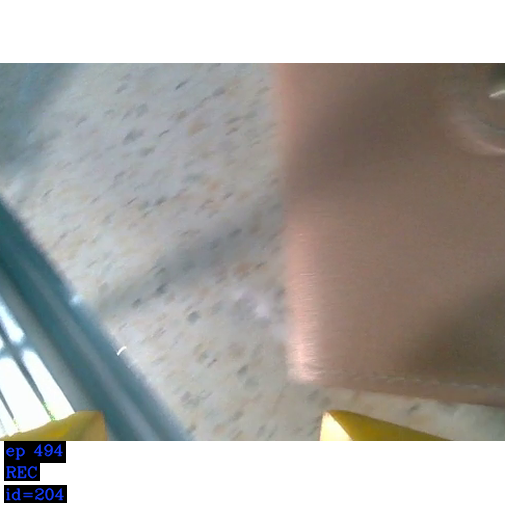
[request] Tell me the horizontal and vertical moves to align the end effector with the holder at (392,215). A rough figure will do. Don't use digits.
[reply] Right four centimetres; up four centimetres.
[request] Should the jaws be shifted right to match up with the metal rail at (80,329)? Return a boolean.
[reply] False
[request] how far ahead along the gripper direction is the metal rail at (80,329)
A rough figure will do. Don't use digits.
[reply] Eight centimetres.
